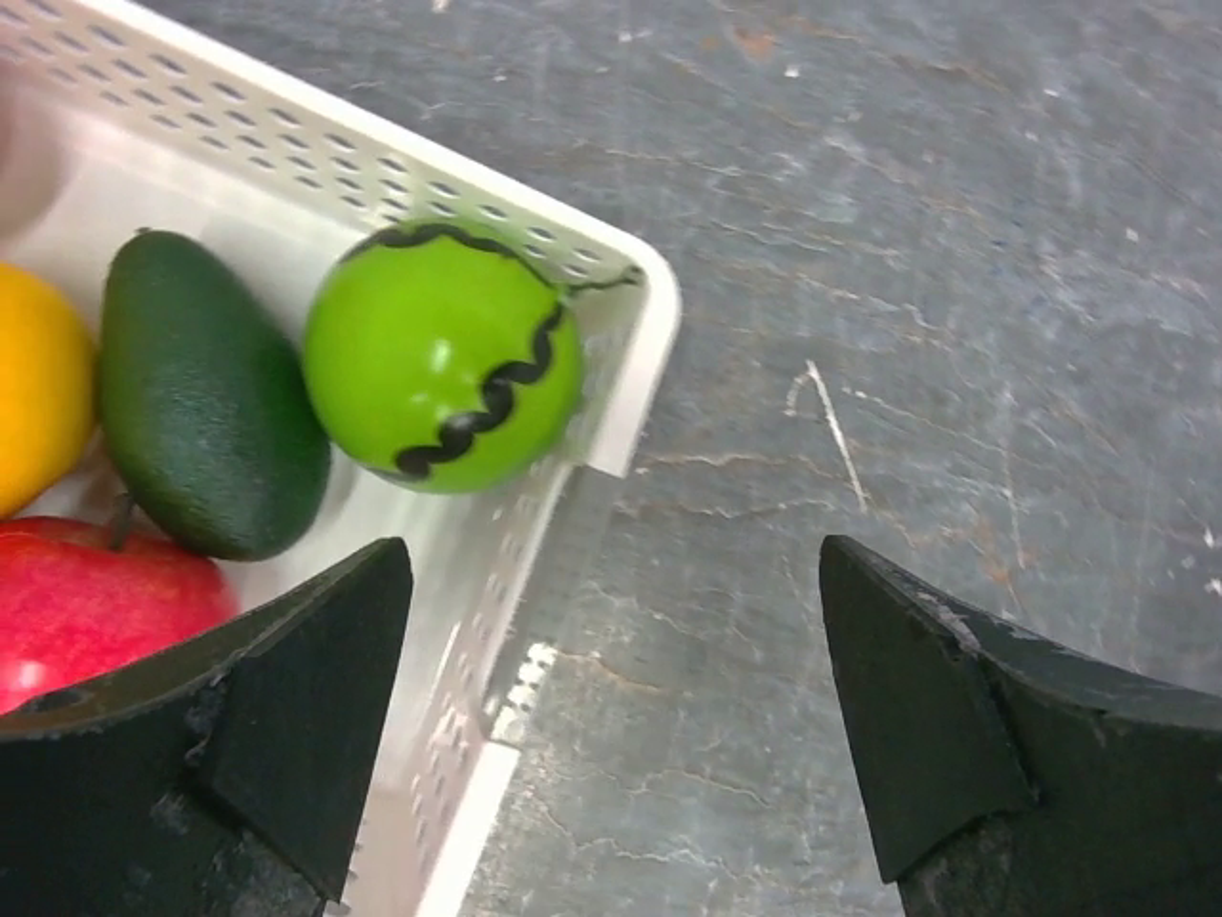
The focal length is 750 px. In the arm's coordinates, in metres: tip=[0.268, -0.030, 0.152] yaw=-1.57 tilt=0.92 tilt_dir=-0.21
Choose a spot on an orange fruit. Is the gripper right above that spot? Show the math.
Orange fruit: pixel (48, 352)
Going straight down, the gripper lands at: (557, 531)
Gap right in the picture ≈ -0.132 m
Gap up in the picture ≈ 0.050 m
Picture right, in the arm's axes = (cos(yaw), sin(yaw)) = (cos(-1.57), sin(-1.57)) = (0.001, -1.000)
Picture up, in the arm's axes = (-sin(yaw), cos(yaw)) = (1.000, 0.001)
Move = gap right * picture right + gap up * picture up = -0.132 * (0.001, -1.000) + 0.050 * (1.000, 0.001) = (0.050, 0.132) m
New position = tip + move = (0.268, -0.030) + (0.050, 0.132) = (0.318, 0.102) m
Distance to move = sqrt(0.050^2 + 0.132^2) = 0.141 m
Lined up (within 0.02 m)? 0.141 >= 0.02, so no
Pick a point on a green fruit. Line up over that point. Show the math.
Green fruit: pixel (218, 447)
Going straight down, the gripper lands at: (557, 531)
Gap right in the picture ≈ -0.091 m
Gap up in the picture ≈ 0.024 m
Picture right, in the arm's axes = (cos(yaw), sin(yaw)) = (cos(-1.57), sin(-1.57)) = (0.001, -1.000)
Picture up, in the arm's axes = (-sin(yaw), cos(yaw)) = (1.000, 0.001)
Move = gap right * picture right + gap up * picture up = -0.091 * (0.001, -1.000) + 0.024 * (1.000, 0.001) = (0.024, 0.091) m
New position = tip + move = (0.268, -0.030) + (0.024, 0.091) = (0.292, 0.061) m
Distance to move = sqrt(0.024^2 + 0.091^2) = 0.094 m
Lined up already (within 0.02 m)? 0.094 >= 0.02, so no
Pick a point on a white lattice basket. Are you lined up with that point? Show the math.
White lattice basket: pixel (138, 123)
Going straight down, the gripper lands at: (557, 531)
Gap right in the picture ≈ -0.124 m
Gap up in the picture ≈ 0.130 m
Picture right, in the arm's axes = (cos(yaw), sin(yaw)) = (cos(-1.57), sin(-1.57)) = (0.001, -1.000)
Picture up, in the arm's axes = (-sin(yaw), cos(yaw)) = (1.000, 0.001)
Move = gap right * picture right + gap up * picture up = -0.124 * (0.001, -1.000) + 0.130 * (1.000, 0.001) = (0.130, 0.124) m
New position = tip + move = (0.268, -0.030) + (0.130, 0.124) = (0.398, 0.094) m
Distance to move = sqrt(0.130^2 + 0.124^2) = 0.180 m
Lined up (within 0.02 m)? 0.180 >= 0.02, so no
